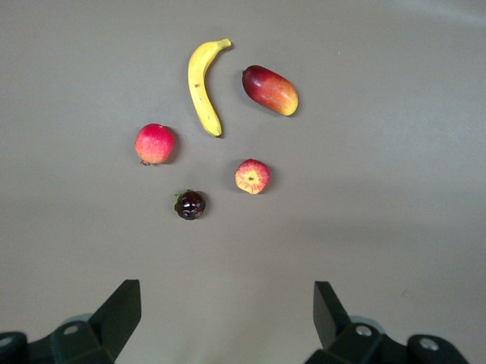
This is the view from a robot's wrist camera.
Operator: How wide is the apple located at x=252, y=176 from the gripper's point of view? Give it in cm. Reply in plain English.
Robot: Somewhere near 6.3 centimeters.
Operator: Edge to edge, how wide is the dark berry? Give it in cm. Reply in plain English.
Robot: Probably around 6.2 centimeters.
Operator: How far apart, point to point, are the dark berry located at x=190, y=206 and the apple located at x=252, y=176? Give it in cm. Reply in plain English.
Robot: 14.2 centimeters or so.
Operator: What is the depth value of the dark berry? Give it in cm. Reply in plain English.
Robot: 59.5 centimeters from the camera.
